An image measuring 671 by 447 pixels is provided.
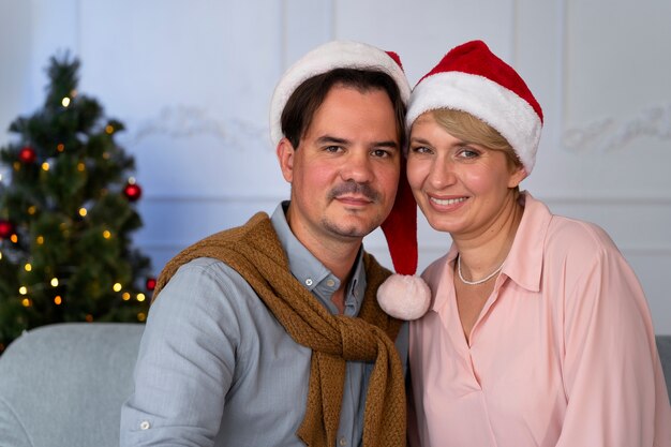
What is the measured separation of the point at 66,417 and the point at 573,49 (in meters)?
2.57

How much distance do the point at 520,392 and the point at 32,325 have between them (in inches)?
77.3

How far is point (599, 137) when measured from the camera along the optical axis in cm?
368

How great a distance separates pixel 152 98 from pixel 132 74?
15cm

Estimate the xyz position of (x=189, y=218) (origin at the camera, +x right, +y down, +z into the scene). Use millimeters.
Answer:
(-670, -25, 4023)

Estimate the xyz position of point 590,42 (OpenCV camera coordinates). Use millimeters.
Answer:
(1065, -758, 3674)

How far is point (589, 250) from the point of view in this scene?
1681mm

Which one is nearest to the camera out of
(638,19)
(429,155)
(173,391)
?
(173,391)

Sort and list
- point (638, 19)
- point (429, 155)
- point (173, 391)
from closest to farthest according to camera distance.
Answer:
point (173, 391)
point (429, 155)
point (638, 19)

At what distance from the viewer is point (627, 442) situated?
159 centimetres

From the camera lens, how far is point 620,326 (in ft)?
5.33

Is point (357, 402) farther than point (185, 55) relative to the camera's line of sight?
No

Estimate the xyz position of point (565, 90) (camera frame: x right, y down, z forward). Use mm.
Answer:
(966, -558, 3688)

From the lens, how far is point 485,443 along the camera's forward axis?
183 centimetres

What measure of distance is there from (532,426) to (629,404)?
0.68 feet

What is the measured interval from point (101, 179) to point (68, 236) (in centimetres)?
25

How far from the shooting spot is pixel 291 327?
1.85m

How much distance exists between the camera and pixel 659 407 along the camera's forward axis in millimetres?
1705

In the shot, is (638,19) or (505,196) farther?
(638,19)

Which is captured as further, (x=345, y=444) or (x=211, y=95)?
(x=211, y=95)

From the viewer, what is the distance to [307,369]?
1.87 m

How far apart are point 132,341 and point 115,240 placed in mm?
972

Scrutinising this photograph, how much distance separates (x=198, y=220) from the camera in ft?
13.2
